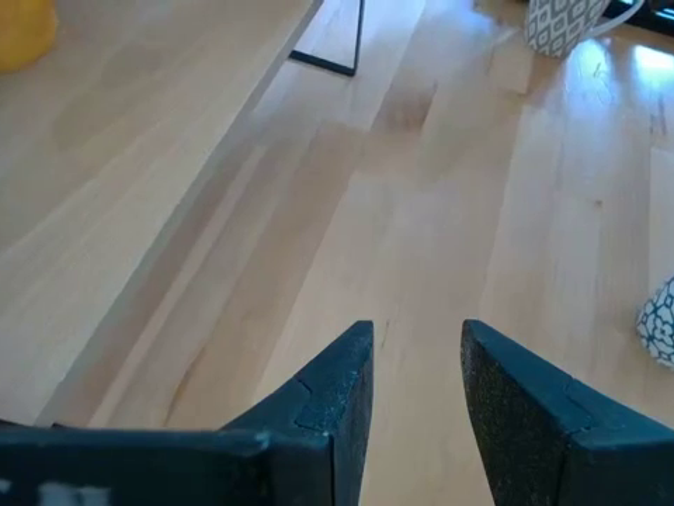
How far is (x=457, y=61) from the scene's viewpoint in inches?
19.89

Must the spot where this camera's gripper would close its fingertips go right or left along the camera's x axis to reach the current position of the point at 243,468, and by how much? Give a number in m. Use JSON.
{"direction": "left", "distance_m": 0.026}

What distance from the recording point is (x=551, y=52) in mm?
501

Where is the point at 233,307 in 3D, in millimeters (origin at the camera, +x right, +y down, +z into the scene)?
(-78, 41, 355)

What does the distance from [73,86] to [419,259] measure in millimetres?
264

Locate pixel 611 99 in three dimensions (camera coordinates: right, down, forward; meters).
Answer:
(0.313, -0.175, 0.492)

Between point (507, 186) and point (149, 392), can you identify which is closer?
point (149, 392)

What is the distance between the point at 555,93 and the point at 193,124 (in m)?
0.418

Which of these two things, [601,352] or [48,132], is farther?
[601,352]

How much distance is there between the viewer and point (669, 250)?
39.8 centimetres

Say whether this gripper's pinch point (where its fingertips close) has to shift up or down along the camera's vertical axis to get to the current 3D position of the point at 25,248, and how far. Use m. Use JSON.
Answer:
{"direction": "up", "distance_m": 0.022}

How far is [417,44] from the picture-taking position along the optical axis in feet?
1.693

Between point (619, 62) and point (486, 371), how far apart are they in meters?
0.597

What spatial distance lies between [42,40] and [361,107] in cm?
27.8

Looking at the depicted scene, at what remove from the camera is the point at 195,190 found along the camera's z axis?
0.232m

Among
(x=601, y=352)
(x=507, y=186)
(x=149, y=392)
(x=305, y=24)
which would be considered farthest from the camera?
(x=507, y=186)

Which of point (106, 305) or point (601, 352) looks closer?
point (106, 305)

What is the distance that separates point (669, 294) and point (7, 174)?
419mm

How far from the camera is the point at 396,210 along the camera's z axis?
1.328ft

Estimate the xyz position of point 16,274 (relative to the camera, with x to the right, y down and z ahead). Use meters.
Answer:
(-0.134, 0.009, 0.201)

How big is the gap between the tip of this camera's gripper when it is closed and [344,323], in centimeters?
24.7

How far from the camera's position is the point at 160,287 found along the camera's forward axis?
360mm

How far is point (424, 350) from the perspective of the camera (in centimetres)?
34.4

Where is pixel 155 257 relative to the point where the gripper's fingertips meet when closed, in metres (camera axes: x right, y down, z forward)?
(-0.102, -0.018, 0.107)

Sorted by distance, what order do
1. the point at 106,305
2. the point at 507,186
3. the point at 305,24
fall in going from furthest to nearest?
the point at 507,186 > the point at 305,24 > the point at 106,305

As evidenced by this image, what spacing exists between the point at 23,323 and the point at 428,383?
250 millimetres

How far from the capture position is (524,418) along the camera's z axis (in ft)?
0.223
